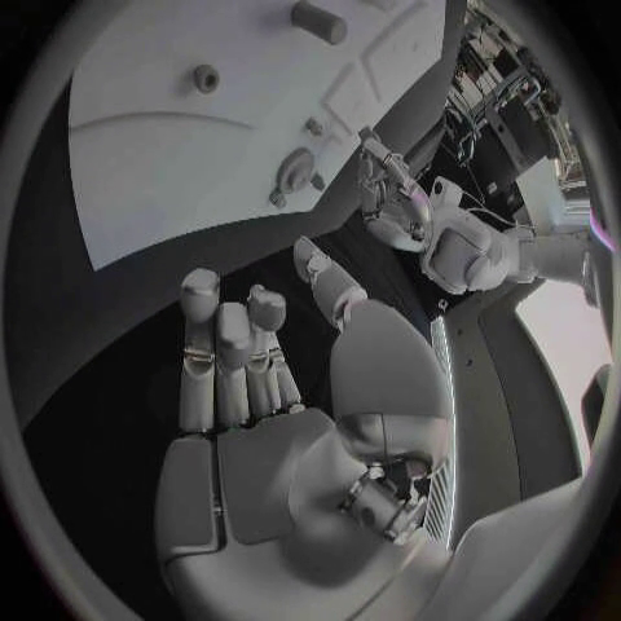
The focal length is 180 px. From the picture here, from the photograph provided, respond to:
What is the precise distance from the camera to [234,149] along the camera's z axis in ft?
0.419

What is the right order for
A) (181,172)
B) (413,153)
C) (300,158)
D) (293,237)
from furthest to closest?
(413,153) > (293,237) > (300,158) > (181,172)

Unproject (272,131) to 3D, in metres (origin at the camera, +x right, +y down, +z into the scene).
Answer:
(-0.033, -0.144, 0.139)

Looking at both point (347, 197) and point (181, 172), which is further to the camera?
point (347, 197)

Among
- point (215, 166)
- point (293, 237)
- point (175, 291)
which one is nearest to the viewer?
point (215, 166)

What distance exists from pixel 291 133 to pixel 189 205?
0.126 m

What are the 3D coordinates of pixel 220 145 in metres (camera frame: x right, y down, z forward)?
(-0.073, -0.113, 0.114)

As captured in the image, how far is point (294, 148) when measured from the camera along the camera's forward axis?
18.0 centimetres

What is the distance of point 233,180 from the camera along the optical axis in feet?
0.518

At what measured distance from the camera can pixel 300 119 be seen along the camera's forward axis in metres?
0.146

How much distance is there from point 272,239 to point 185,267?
20.1cm

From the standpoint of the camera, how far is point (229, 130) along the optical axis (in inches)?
4.23

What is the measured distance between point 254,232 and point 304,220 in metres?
0.172

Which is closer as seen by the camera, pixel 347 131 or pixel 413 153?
pixel 347 131

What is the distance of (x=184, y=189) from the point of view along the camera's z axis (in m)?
0.119

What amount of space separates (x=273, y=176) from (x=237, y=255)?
146 millimetres

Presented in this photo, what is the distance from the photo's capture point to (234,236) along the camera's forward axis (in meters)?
0.250

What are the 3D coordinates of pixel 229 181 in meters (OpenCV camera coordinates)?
(-0.080, -0.109, 0.155)

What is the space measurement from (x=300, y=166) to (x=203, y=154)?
0.125m

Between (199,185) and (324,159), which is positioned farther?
(324,159)

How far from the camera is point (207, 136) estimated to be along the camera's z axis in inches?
3.87

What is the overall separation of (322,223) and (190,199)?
0.459 meters

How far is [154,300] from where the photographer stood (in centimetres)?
19.3
